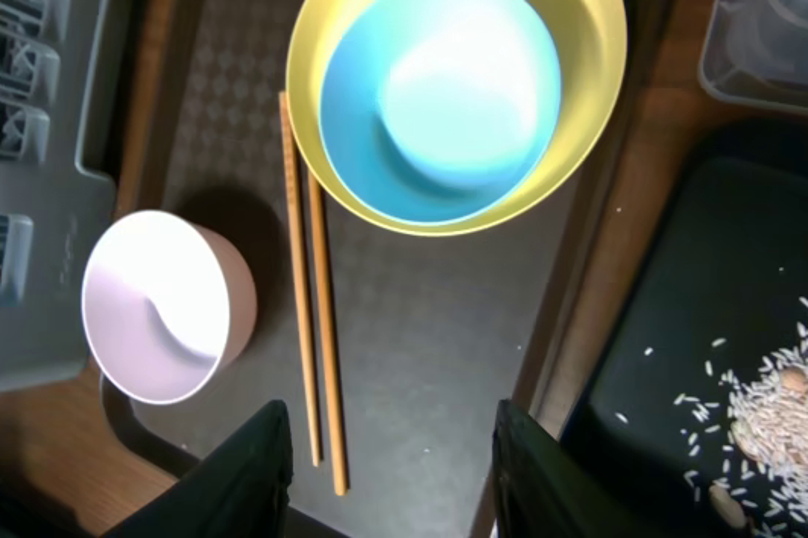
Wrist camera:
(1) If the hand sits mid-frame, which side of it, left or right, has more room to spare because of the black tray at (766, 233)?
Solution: left
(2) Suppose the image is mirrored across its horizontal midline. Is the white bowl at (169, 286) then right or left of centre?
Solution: left
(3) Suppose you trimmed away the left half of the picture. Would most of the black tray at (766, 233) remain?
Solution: yes
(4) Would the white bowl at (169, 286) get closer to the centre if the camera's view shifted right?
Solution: no
